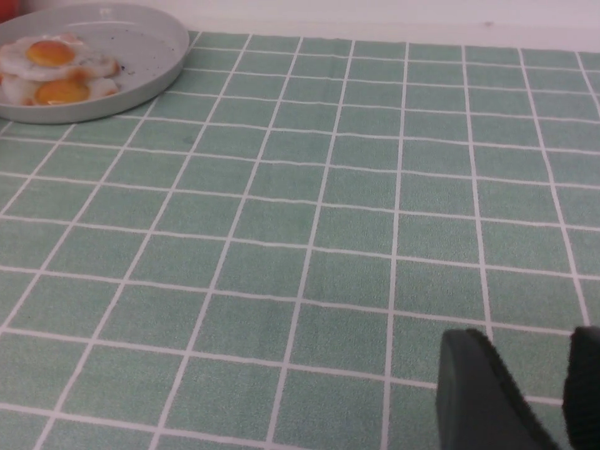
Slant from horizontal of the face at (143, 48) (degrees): 1
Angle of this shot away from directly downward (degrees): 48
